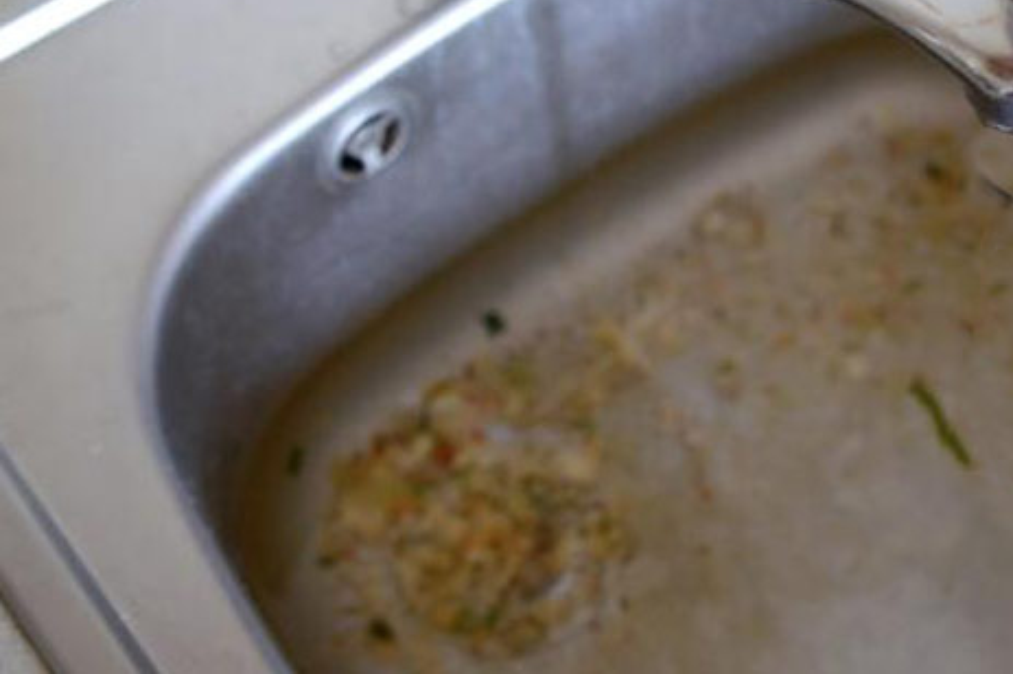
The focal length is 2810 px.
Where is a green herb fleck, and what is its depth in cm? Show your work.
Location: (939, 421)
Edges: (913, 377), (970, 467)
Apparent size = √((970 - 913)² + (467 - 377)²) = 107 px
Actual size ≈ 3.9 cm
Distance = focal length × actual size / apparent size = 2810 × 3.9 / 107 = 102.4 cm
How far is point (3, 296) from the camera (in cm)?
88.8
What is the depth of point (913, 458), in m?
1.013
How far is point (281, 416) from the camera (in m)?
0.995
